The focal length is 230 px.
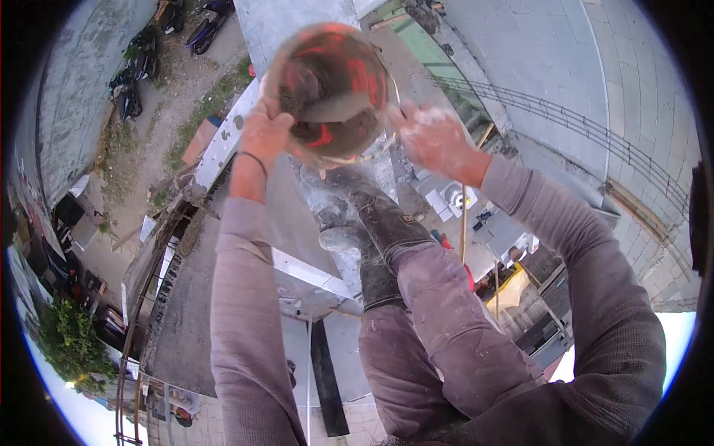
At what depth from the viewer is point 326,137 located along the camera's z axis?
509 millimetres

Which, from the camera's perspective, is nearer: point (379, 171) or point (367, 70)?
point (367, 70)

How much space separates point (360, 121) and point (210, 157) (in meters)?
0.49

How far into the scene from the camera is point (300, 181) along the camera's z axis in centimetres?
68.9

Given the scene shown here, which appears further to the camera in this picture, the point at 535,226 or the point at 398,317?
the point at 398,317

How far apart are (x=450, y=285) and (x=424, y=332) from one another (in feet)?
0.33

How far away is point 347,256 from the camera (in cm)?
91.2

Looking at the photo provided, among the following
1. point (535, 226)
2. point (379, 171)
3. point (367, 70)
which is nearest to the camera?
point (535, 226)

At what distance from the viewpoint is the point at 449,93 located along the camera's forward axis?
3.56 m

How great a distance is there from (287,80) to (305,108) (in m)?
0.09

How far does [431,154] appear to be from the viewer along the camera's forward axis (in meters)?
0.30

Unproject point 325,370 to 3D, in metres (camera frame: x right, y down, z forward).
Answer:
(-0.574, 2.587, 3.314)

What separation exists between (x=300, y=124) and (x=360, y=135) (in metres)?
0.17

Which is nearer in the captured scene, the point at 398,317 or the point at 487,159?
the point at 487,159

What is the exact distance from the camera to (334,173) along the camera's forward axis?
0.65 m

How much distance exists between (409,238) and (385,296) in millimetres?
218

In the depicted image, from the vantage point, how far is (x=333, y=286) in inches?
41.61

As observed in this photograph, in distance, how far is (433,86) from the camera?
2362mm

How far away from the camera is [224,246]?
0.758ft

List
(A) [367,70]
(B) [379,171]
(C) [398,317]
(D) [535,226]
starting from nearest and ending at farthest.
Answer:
(D) [535,226]
(A) [367,70]
(C) [398,317]
(B) [379,171]

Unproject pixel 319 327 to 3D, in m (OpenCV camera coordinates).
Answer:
(-0.747, 2.041, 3.971)

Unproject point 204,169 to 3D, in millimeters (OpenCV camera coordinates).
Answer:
(-506, -168, 614)

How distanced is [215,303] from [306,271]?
2.549 feet
